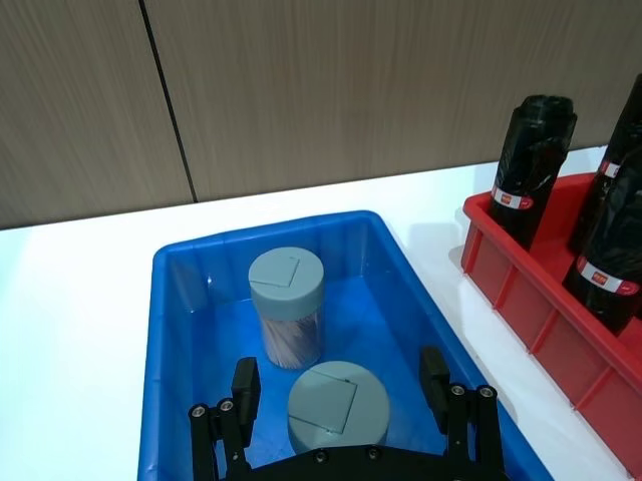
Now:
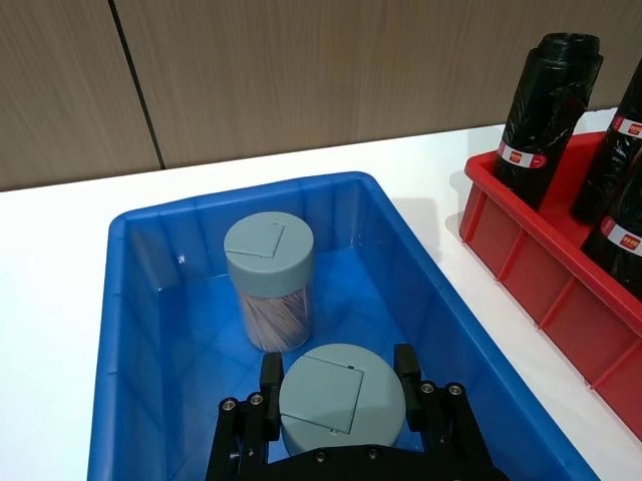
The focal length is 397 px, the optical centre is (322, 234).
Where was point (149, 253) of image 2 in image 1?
[185, 279]
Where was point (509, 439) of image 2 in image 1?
hidden
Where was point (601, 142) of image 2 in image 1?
[591, 183]
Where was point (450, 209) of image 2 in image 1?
[453, 242]
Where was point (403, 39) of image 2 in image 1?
[412, 87]
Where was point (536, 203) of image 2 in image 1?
[526, 240]
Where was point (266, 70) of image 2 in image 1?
[288, 116]
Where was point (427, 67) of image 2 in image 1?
[435, 110]
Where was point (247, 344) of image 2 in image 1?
[266, 360]
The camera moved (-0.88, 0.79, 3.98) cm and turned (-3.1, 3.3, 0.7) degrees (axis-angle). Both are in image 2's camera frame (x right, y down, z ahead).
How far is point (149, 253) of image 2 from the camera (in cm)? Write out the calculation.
Same point in image 1: (185, 279)
Lens distortion: small
With the camera's turn undone = (185, 279) rotated by (3.1, -3.3, -0.7) degrees = (160, 260)
Parallax in x = 160 - 149 = 11 px
Pixels from centre = 160 - 322 = -162 px
Depth = (focal length · move right - pixels from centre · move ahead) / parallax = (397 · (-0.88) - (-162) · 3.98) / 11 = (-349.36 - (-644.76)) / 11 = 295.4 / 11 = 26.9 cm
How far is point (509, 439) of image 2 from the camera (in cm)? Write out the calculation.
Same point in image 1: hidden, so can't triangulate
Depth by eye ≈ 17.2 cm
